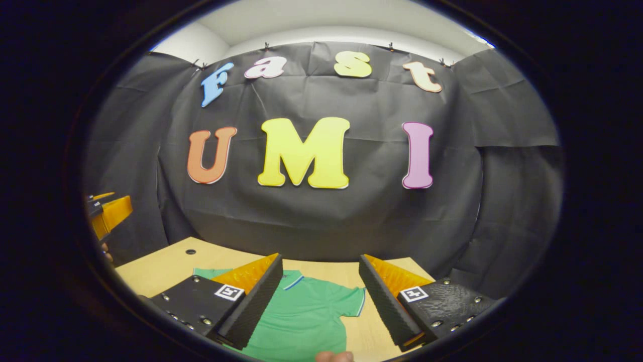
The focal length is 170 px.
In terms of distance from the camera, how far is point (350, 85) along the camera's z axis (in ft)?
2.004

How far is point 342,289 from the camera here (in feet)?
1.346

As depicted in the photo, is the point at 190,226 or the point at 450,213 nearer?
the point at 450,213

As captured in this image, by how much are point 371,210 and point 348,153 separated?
0.259m

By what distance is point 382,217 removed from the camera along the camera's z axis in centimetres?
58.3

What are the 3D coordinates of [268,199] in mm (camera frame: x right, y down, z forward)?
(-212, 63, 601)

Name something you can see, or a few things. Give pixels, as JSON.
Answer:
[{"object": "table", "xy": [161, 268]}]

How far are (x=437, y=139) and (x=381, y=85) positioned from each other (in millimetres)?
387

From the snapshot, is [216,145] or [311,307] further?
[216,145]

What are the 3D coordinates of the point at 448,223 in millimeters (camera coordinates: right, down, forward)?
(577, 198, 559)

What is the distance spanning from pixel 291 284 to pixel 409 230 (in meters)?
0.509

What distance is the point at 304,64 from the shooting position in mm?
622

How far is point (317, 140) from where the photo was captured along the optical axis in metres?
0.601

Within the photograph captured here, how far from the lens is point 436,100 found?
557 mm

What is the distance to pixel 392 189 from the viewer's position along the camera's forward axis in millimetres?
573

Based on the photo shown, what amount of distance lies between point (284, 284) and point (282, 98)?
0.839m

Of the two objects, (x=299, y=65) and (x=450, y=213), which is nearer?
(x=450, y=213)

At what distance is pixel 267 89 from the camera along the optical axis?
62.0cm
